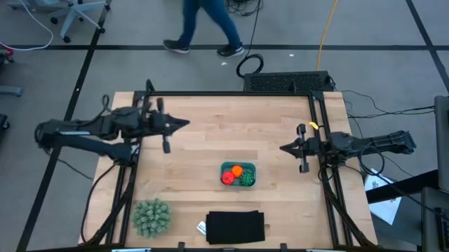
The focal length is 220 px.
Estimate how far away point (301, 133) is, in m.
0.852
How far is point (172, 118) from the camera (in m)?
0.727
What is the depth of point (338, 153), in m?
0.899
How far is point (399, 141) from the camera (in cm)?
80.4
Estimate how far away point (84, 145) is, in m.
0.816
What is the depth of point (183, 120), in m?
0.744
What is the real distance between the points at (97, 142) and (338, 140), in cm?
87.3
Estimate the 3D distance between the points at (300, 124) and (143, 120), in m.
0.555
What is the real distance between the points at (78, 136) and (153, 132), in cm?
33.3
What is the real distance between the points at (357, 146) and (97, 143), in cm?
97.2
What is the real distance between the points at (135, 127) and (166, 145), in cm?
10.8
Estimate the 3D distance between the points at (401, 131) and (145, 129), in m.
0.930
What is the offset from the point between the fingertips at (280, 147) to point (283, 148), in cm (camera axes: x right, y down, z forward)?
0.9, 0.2, -0.7
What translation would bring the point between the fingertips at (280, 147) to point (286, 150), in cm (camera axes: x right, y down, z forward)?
2.1, 1.0, -0.9
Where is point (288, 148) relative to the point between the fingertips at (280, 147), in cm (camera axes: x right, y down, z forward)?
2.8, 0.4, -1.1
